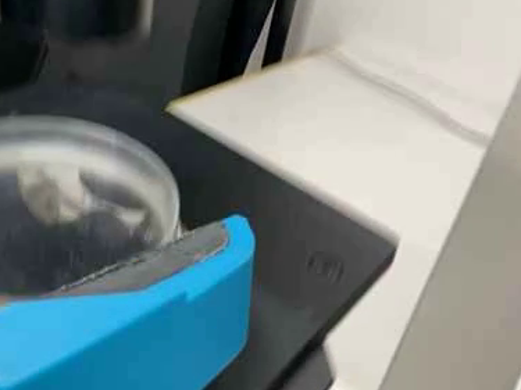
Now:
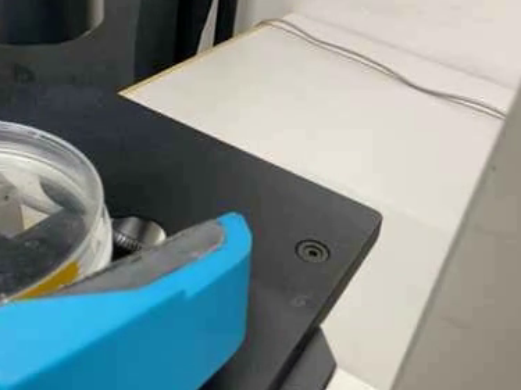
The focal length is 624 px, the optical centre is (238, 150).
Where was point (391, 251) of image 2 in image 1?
[416, 288]
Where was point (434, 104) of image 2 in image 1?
[476, 147]
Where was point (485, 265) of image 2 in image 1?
[469, 279]
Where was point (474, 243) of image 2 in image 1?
[460, 256]
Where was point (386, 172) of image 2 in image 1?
[420, 209]
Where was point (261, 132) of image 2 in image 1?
[299, 157]
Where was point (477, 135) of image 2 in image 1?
hidden
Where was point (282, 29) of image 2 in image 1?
[332, 59]
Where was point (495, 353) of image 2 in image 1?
[474, 365]
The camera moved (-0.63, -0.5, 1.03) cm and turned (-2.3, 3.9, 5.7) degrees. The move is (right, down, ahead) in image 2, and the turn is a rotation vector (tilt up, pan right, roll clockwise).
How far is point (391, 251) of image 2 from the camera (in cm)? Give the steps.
Match in image 1: (416, 288)
Lens distortion: small
Corrected for the turn = (416, 288) rotated by (2.3, -3.9, -5.7) degrees = (381, 244)
Parallax in x = 381 - 391 = -10 px
Pixels from centre = 381 - 238 = 143 px
Depth = (focal length * move right - pixels from centre * move ahead) / parallax = (624 * (-0.63) - 143 * 1.03) / (-10) = (-393.12 - 147.29) / (-10) = -540.41 / (-10) = 54.0 cm
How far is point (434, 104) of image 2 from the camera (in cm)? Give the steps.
Match in image 1: (476, 147)
Lens distortion: small
Corrected for the turn = (476, 147) rotated by (2.3, -3.9, -5.7) degrees = (426, 101)
Parallax in x = 426 - 434 = -8 px, too small to triangulate
Depth ~ 77.8 cm
